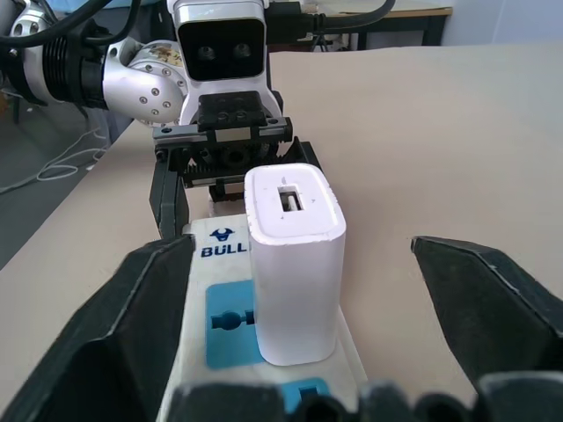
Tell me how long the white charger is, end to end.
64 millimeters
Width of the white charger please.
25 millimeters
